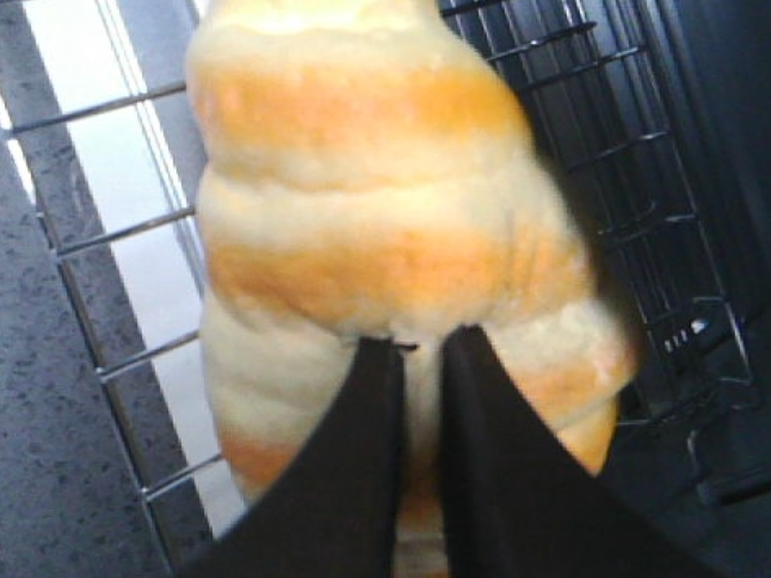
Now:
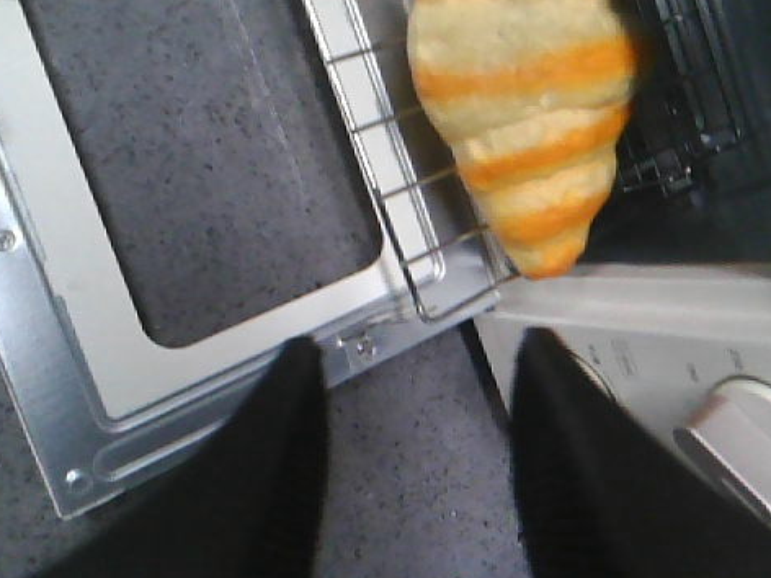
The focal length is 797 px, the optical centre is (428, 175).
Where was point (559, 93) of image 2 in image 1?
hidden
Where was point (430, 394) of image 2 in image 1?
out of view
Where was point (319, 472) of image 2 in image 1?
on the gripper
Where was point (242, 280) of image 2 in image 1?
out of view
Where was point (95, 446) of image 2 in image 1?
out of view
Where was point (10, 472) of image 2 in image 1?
out of view
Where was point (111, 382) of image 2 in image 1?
out of view
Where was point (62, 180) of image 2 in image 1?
out of view
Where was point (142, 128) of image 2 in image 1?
out of view
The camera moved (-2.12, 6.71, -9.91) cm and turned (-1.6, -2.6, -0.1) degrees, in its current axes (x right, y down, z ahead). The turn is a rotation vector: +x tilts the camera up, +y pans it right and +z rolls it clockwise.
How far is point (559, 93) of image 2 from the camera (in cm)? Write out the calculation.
Same point in image 1: hidden, so can't triangulate
Estimated depth ≈ 23.4 cm
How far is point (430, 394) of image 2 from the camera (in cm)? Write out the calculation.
Same point in image 1: out of view, so can't triangulate
Estimated depth ≈ 34.2 cm
